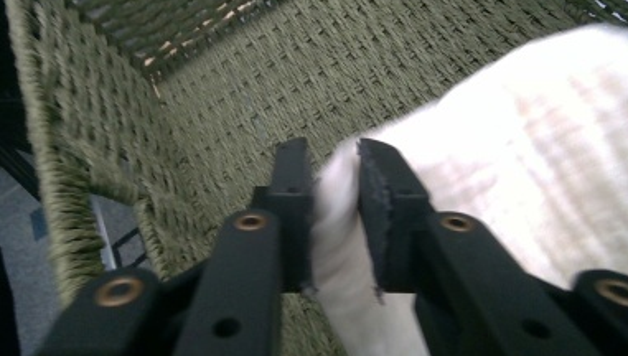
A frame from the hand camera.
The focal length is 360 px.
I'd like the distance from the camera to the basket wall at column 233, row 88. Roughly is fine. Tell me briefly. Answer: Depth: 10 inches.
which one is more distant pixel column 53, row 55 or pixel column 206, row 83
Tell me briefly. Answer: Pixel column 206, row 83 is the farther one.
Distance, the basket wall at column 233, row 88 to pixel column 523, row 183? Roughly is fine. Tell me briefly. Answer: Somewhere around 8 inches.
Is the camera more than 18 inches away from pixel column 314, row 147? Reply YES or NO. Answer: NO.
